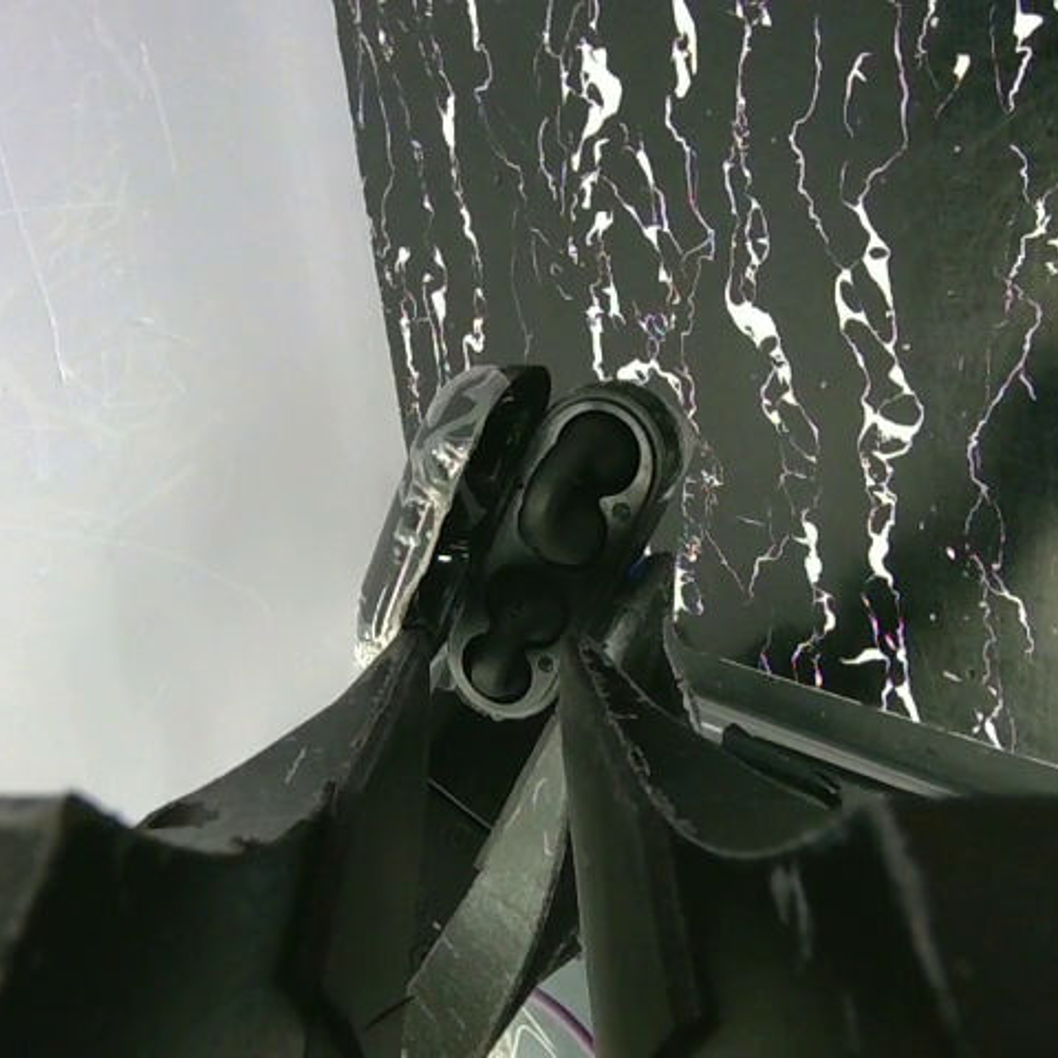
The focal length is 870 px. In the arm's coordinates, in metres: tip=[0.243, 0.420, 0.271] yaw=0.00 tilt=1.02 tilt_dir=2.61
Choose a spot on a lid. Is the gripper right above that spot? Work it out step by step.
Lid: at (441, 497)
Spot straight below the gripper: (531, 634)
Gap right in the image ≈ -0.006 m
Gap up in the image ≈ 0.027 m
Image right, in the arm's axes = (cos(yaw), sin(yaw)) = (cos(0.00), sin(0.00)) = (1.000, 0.000)
Image up, in the arm's axes = (-sin(yaw), cos(yaw)) = (0.000, 1.000)
Move = gap right × image right + gap up × image up = -0.006 × (1.000, 0.000) + 0.027 × (0.000, 1.000) = (-0.006, 0.027) m
Target = tip + move = (0.243, 0.420) + (-0.006, 0.027) = (0.237, 0.447) m
Length of the move = √((-0.006)² + 0.027²) = 0.028 m
Lined up (within 0.02 m)? 0.028 ≥ 0.02, so no
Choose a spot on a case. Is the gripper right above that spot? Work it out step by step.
Case: at (560, 541)
Spot straight below the gripper: (531, 634)
Gap right in the image ≈ 0.003 m
Gap up in the image ≈ 0.018 m
Image right, in the arm's axes = (cos(yaw), sin(yaw)) = (cos(0.00), sin(0.00)) = (1.000, 0.000)
Image up, in the arm's axes = (-sin(yaw), cos(yaw)) = (0.000, 1.000)
Move = gap right × image right + gap up × image up = 0.003 × (1.000, 0.000) + 0.018 × (0.000, 1.000) = (0.003, 0.018) m
Target = tip + move = (0.243, 0.420) + (0.003, 0.018) = (0.246, 0.438) m
Length of the move = √(0.003² + 0.018²) = 0.018 m
Lined up (within 0.02 m)? 0.018 < 0.02, so yes
